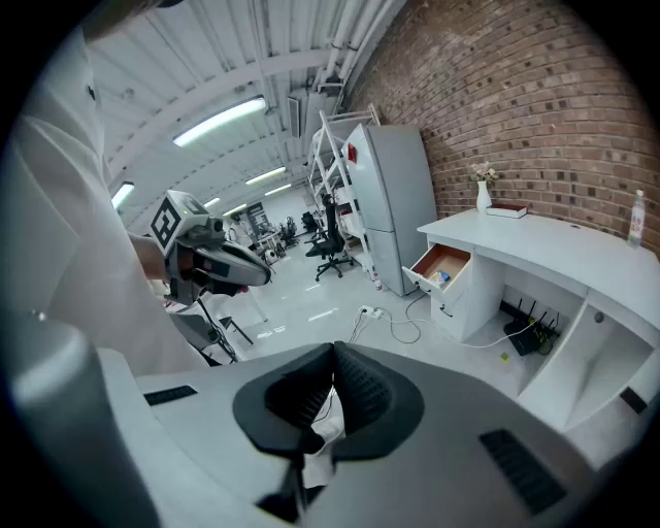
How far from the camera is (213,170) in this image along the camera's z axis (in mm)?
3152

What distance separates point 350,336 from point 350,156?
1.663m

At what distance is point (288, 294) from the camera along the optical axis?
2498 mm

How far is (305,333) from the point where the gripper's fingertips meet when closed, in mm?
1621

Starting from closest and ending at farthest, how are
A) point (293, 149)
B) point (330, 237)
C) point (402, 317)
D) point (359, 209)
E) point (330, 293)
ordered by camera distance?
point (402, 317) < point (359, 209) < point (330, 293) < point (330, 237) < point (293, 149)

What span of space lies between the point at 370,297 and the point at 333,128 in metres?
2.092

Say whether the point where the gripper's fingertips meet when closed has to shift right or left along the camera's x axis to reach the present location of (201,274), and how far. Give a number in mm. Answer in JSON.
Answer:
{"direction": "left", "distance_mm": 190}

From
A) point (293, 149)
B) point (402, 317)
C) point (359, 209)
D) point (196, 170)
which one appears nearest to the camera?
point (402, 317)

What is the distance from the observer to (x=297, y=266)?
362.2 centimetres

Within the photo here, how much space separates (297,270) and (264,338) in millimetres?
1875

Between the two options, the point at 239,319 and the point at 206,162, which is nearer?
the point at 239,319

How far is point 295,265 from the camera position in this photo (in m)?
3.761

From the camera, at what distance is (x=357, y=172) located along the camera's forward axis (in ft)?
4.508

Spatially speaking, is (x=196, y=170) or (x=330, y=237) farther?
(x=196, y=170)

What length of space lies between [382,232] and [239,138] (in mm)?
3482

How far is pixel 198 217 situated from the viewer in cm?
17.4

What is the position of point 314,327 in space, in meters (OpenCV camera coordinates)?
(-0.179, 0.698, 1.610)

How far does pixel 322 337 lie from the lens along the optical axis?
4.703ft

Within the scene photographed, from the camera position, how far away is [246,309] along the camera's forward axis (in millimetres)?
2446

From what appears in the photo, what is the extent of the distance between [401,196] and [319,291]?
164.3cm

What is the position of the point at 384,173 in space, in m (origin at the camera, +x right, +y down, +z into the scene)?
(0.432, -0.721, 1.117)

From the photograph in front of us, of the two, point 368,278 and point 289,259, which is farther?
point 289,259

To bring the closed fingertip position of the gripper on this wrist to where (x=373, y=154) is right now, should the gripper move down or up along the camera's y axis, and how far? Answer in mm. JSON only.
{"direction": "up", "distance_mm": 911}

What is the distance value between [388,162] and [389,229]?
56.3 centimetres

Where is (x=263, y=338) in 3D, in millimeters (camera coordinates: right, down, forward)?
(-796, 899, 1658)

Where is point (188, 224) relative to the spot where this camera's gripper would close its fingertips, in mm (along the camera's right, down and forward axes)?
(-178, -104, 51)

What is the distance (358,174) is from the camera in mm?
1371
